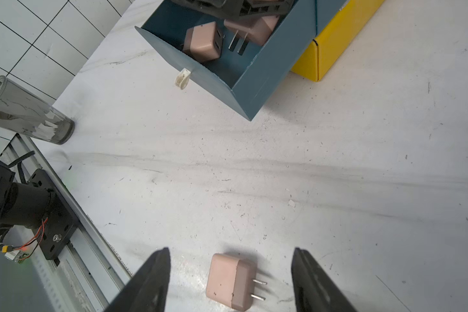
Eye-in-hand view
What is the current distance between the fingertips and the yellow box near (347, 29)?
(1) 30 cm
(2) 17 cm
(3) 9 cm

1

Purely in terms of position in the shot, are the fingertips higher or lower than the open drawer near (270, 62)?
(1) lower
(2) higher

1

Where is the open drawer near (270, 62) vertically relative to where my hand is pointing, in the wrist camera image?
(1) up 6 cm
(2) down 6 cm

1

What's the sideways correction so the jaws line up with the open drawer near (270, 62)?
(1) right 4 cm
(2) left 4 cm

1

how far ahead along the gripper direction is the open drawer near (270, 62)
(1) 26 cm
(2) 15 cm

2

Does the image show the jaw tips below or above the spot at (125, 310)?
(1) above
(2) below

1

